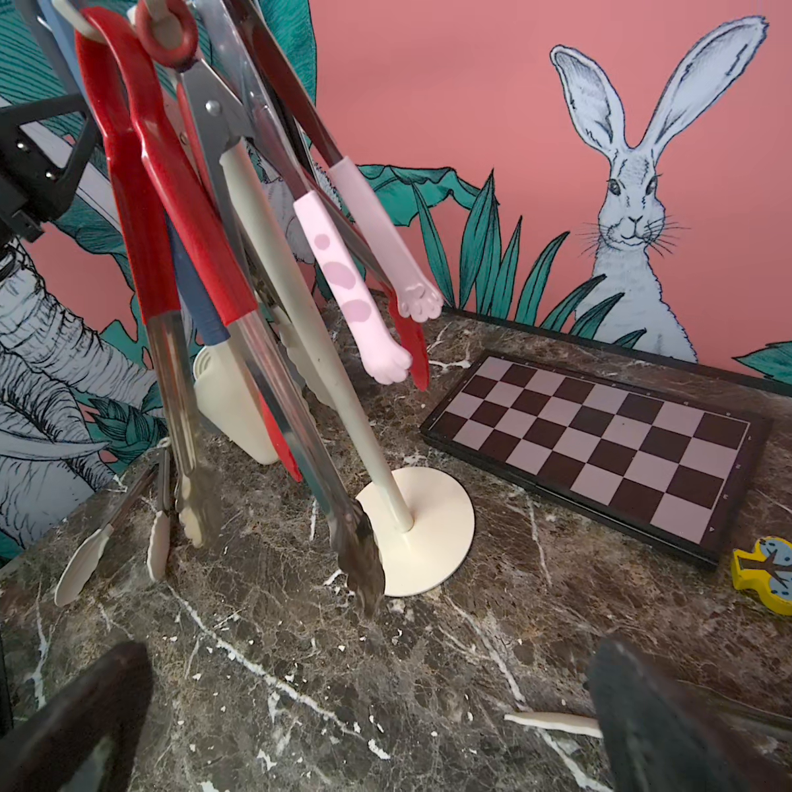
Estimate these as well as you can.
Q1. What about the yellow toy, within 20 centimeters of the jaw tips? Yes or no?
A1. no

